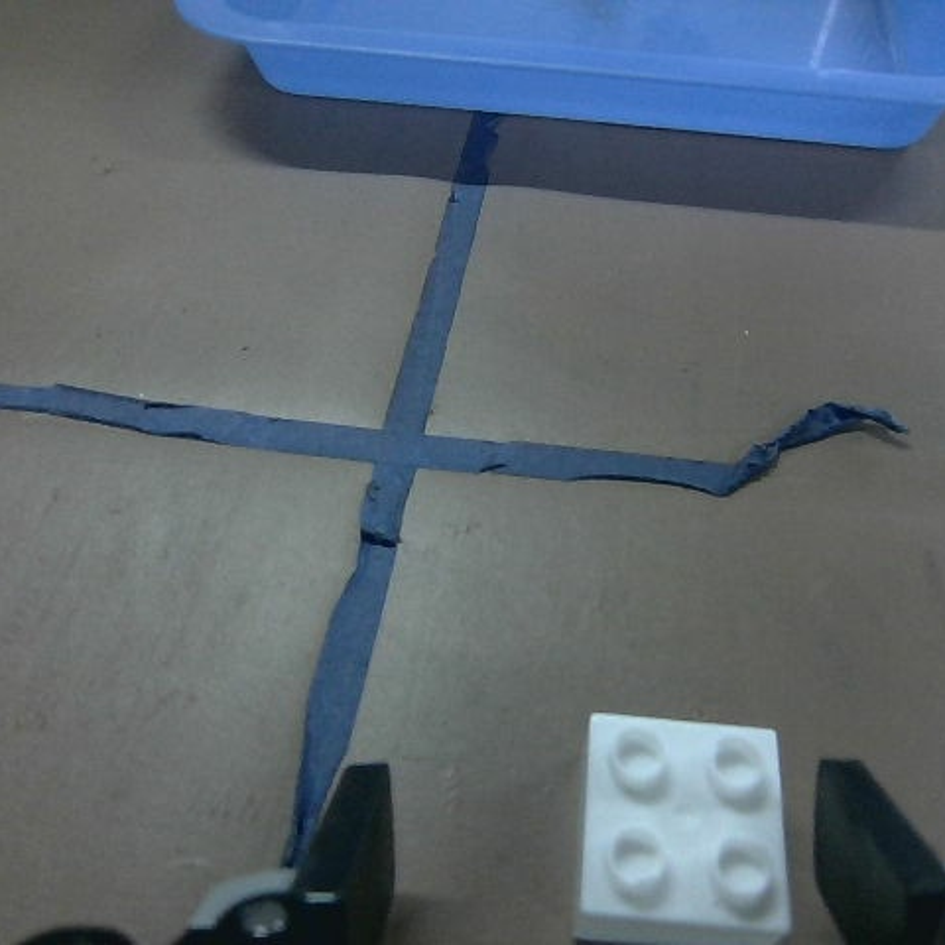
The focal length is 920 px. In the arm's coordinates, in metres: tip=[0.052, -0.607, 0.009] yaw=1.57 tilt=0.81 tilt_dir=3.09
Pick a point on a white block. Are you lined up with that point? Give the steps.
White block: at (684, 861)
Going straight down, the gripper lands at: (600, 802)
Offset right in the picture ≈ 0.011 m
Offset up in the picture ≈ -0.014 m
Picture right, in the arm's axes = (cos(yaw), sin(yaw)) = (cos(1.57), sin(1.57)) = (0.001, 1.000)
Picture up, in the arm's axes = (-sin(yaw), cos(yaw)) = (-1.000, 0.001)
Move = offset right × picture right + offset up × picture up = 0.011 × (0.001, 1.000) + (-0.014) × (-1.000, 0.001) = (0.014, 0.011) m
New position = tip + move = (0.052, -0.607) + (0.014, 0.011) = (0.066, -0.596) m
Length of the move = √(0.014² + 0.011²) = 0.018 m
Lined up (within 0.02 m)? 0.018 < 0.02, so yes
